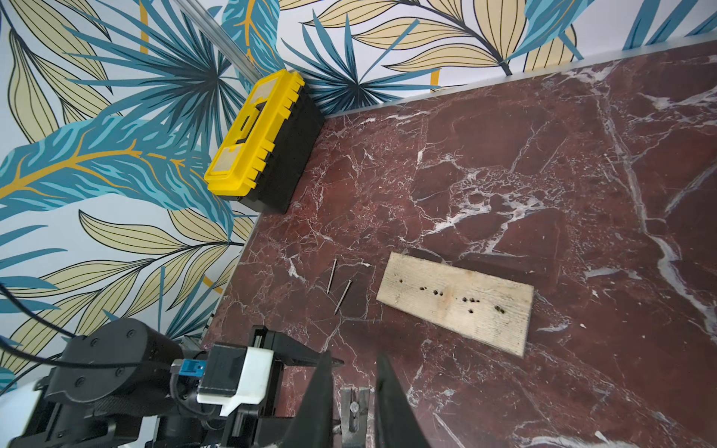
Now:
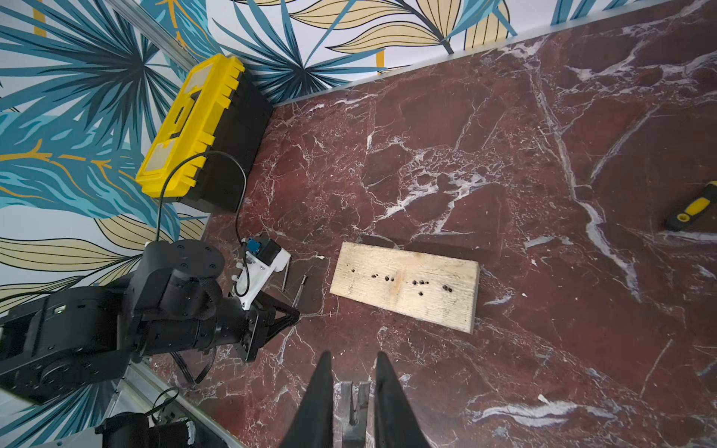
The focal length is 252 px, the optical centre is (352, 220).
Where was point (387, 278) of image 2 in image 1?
[435, 292]
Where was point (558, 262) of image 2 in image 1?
[623, 296]
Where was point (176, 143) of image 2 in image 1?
[242, 149]
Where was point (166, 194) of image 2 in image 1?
[229, 193]
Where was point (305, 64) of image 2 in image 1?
[360, 80]
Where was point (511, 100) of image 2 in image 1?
[575, 126]
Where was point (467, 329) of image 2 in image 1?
[520, 353]
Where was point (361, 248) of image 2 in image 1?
[410, 260]
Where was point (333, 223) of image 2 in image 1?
[380, 233]
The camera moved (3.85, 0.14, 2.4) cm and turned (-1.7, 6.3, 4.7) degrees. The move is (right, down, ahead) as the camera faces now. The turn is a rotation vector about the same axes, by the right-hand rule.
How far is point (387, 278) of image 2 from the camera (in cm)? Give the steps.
Match in image 1: (435, 292)
Lens distortion: small
Corrected for the turn = (435, 292) rotated by (1.7, -6.3, -4.7) degrees = (410, 276)
Shift in x = 410 - 387 = 23 px
Pixels from centre = 410 - 352 = 58 px
Depth = (focal length * move right - pixels from centre * move ahead) / shift = (252 * 3.85 - 58 * 2.4) / 23 = (970.2 - 139.2) / 23 = 831 / 23 = 36.1 cm
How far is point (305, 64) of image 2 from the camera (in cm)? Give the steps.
Match in image 1: (360, 80)
Lens distortion: small, but non-square pixels can throw off triangulation
Depth by eye: about 64.1 cm
